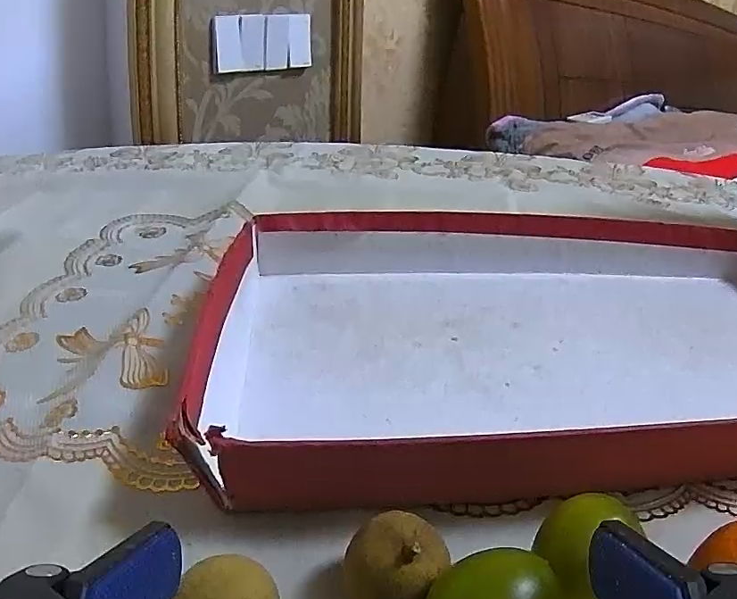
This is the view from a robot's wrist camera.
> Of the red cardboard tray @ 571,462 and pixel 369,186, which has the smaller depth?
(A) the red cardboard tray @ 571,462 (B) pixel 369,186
A
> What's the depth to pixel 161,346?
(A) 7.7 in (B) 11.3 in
B
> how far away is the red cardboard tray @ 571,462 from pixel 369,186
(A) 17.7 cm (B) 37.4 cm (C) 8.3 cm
B
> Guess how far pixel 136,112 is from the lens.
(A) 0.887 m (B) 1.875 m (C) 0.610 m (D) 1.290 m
A
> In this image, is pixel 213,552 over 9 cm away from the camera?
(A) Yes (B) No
A
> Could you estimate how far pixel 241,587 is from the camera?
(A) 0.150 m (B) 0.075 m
A
